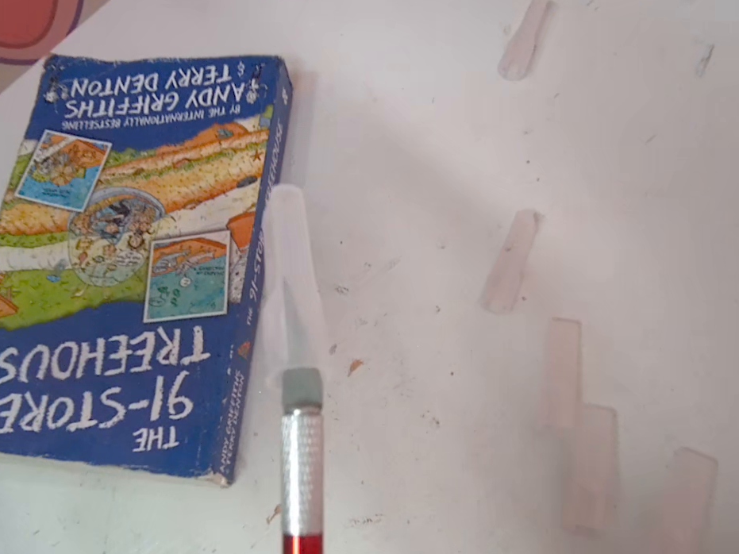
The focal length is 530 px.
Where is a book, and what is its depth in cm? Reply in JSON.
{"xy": [98, 362], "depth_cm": 22.8}
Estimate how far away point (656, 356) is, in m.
0.199
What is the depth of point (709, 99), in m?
0.229
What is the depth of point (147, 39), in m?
0.341
